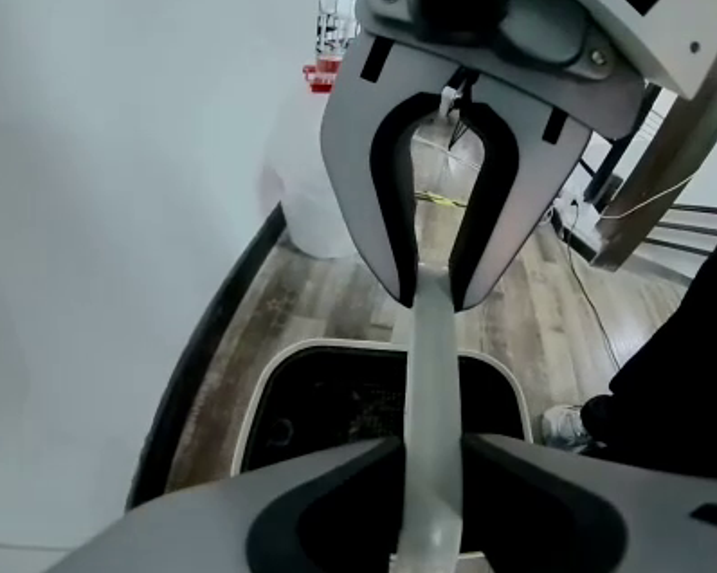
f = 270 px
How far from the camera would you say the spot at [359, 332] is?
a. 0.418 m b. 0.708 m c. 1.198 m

b

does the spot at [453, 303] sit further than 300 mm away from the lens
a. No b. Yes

a

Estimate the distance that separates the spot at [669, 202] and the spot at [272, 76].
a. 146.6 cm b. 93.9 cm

a

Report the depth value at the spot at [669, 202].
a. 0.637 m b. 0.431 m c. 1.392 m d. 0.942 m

a

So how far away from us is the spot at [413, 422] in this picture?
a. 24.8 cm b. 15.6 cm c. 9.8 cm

c

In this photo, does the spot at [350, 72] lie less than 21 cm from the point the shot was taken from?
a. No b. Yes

b

